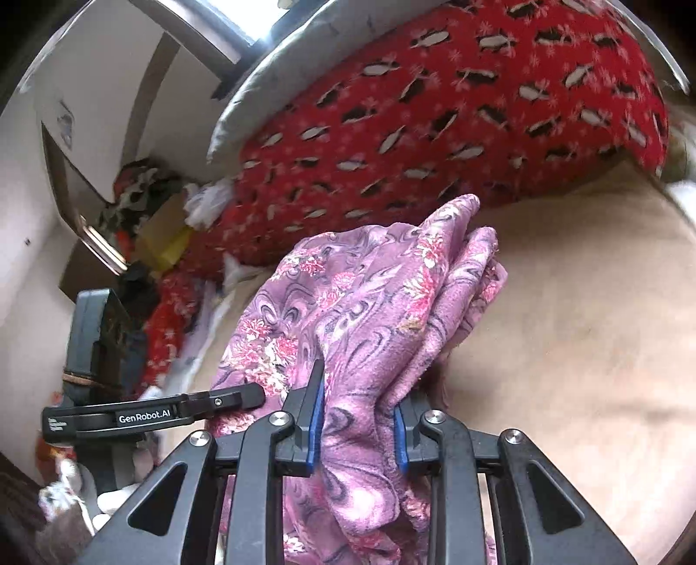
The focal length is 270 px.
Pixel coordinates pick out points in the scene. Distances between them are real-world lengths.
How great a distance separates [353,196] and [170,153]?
2.863ft

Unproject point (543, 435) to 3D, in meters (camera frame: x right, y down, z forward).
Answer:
(0.133, 0.096, 0.131)

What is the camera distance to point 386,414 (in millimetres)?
89

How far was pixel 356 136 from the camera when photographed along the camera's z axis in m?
0.337

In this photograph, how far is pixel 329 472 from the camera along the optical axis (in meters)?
0.079

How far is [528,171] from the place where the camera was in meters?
0.282

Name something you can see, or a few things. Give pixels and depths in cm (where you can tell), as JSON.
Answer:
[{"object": "pale wall", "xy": [26, 270]}, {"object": "red patterned pillow", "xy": [457, 130], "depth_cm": 28.1}, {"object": "grey cushion", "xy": [296, 73], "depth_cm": 26.7}]

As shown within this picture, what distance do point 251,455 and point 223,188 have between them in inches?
29.06

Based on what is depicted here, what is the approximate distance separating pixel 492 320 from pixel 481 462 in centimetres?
17.0

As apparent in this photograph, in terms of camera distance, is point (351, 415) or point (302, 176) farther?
point (302, 176)

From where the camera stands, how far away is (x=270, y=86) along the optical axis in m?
0.284

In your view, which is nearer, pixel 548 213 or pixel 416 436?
pixel 416 436

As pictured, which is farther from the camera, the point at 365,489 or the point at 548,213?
the point at 548,213

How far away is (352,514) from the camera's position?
0.226ft

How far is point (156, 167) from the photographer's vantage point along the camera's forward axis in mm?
820

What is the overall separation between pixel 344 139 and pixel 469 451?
0.399 m

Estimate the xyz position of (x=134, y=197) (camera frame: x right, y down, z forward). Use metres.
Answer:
(-0.824, -0.379, 0.717)

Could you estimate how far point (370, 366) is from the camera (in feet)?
0.287
